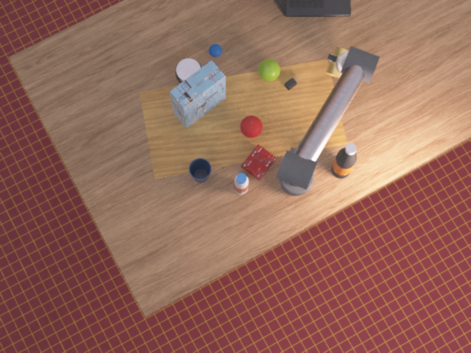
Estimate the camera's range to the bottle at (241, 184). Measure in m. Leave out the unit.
2.55
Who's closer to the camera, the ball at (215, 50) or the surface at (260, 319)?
ball at (215, 50)
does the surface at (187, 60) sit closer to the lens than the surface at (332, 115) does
No
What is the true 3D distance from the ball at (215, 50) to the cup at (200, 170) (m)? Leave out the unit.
0.39
